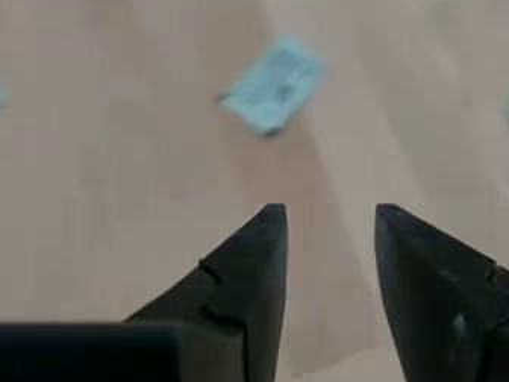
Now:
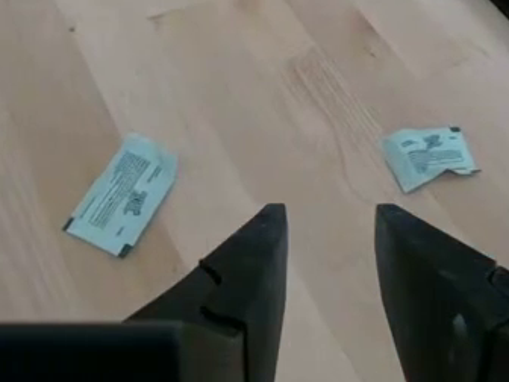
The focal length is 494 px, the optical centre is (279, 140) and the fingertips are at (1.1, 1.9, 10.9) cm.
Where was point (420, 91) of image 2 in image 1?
out of view
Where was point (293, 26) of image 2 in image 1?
out of view
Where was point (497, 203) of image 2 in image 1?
out of view
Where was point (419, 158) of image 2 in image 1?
out of view
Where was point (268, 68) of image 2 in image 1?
[411, 4]
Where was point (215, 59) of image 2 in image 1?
out of view
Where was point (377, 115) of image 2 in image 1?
[506, 68]
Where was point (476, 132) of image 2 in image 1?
out of view
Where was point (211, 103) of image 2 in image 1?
[356, 24]
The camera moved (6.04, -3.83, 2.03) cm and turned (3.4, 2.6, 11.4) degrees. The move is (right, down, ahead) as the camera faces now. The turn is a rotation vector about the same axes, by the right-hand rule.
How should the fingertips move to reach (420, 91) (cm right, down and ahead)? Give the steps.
Same point in image 1: out of view, so can't triangulate
Depth ≈ 32.3 cm
Right of the camera = (x − centre x) × depth ÷ focal length = (420 − 279) × 32.3 ÷ 494 = 9.2 cm
Down from the camera = (y − centre y) × depth ÷ focal length = (91 − 140) × 32.3 ÷ 494 = -3.2 cm
From the fingertips = (right, down, depth) − fingertips = (9.2, -3.2, 32.3) − (1.1, 1.9, 10.9) = (8.1, -5.1, 21.4) cm
Between the fingers? no
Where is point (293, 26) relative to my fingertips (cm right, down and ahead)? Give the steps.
Same point in image 1: out of view, so can't triangulate
Depth ≈ 33.2 cm
Right of the camera = (x − centre x) × depth ÷ focal length = (293 − 279) × 33.2 ÷ 494 = 0.9 cm
Down from the camera = (y − centre y) × depth ÷ focal length = (26 − 140) × 33.2 ÷ 494 = -7.7 cm
From the fingertips = (right, down, depth) − fingertips = (0.9, -7.7, 33.2) − (1.1, 1.9, 10.9) = (-0.2, -9.6, 22.3) cm
Between the fingers? no
